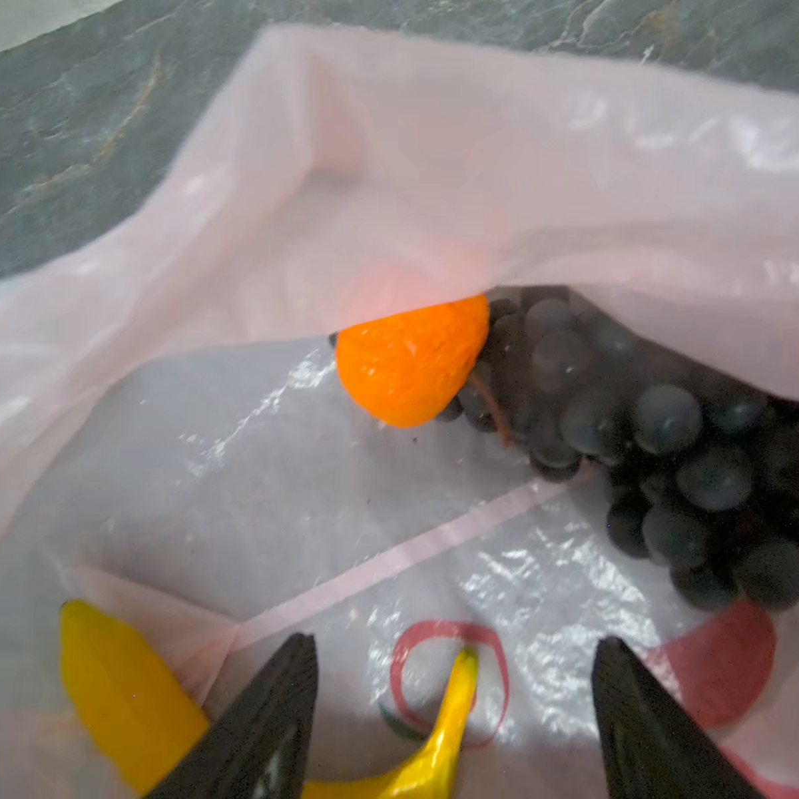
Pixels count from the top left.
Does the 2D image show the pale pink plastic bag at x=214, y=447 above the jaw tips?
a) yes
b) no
a) yes
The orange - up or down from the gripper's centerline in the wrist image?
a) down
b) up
b) up
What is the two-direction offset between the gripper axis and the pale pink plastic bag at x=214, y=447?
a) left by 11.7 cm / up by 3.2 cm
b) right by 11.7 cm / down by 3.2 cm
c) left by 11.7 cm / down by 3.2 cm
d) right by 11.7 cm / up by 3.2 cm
c) left by 11.7 cm / down by 3.2 cm
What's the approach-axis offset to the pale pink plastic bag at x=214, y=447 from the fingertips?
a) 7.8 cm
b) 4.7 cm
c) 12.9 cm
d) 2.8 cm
c) 12.9 cm
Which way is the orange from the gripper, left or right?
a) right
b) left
b) left
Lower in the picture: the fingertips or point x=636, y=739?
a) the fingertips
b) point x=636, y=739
b) point x=636, y=739
